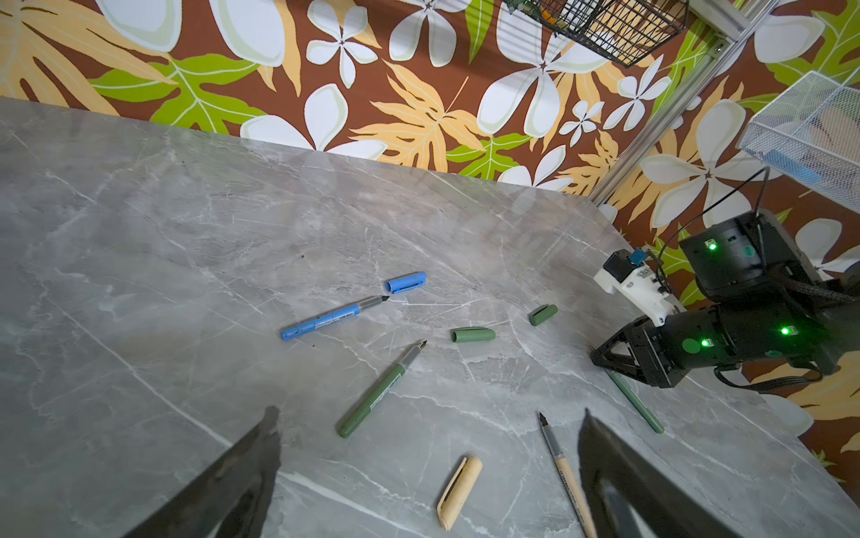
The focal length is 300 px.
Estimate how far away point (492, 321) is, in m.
0.406
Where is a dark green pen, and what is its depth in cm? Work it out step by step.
Location: (386, 382)
Endpoints: (340, 435), (421, 342)
Span in the image = √((421 - 340)² + (435 - 342)²) = 123 px
Physical span ≈ 11.7 cm
Distance = focal length · physical span / span in the image = 300 · 11.7 / 123 = 28.5 cm
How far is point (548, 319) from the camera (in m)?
0.448
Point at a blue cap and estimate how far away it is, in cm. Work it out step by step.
Location: (413, 281)
Endpoints: (385, 289), (426, 277)
Span in the image = √((426 - 385)² + (289 - 277)²) = 43 px
Physical span ≈ 5.7 cm
Distance = focal length · physical span / span in the image = 300 · 5.7 / 43 = 39.8 cm
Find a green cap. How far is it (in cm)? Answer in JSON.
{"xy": [467, 333], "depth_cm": 36.2}
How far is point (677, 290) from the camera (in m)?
0.684
